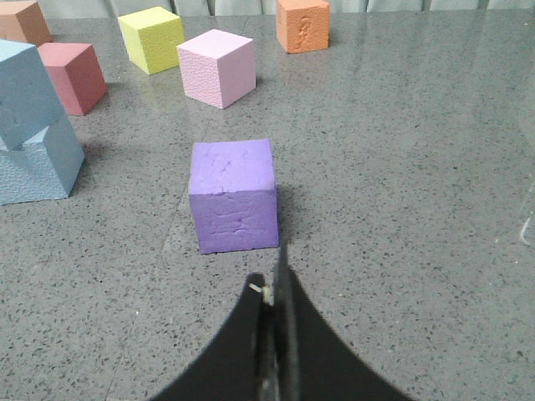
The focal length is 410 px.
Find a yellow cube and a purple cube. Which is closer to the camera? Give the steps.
Yellow cube: at (151, 38), depth ≈ 51.8 cm
Purple cube: at (233, 195), depth ≈ 27.1 cm
Depths: 27.1 < 51.8
Closer to the camera: purple cube
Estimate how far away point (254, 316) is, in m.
0.088
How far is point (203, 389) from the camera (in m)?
0.064
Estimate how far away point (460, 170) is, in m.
0.363
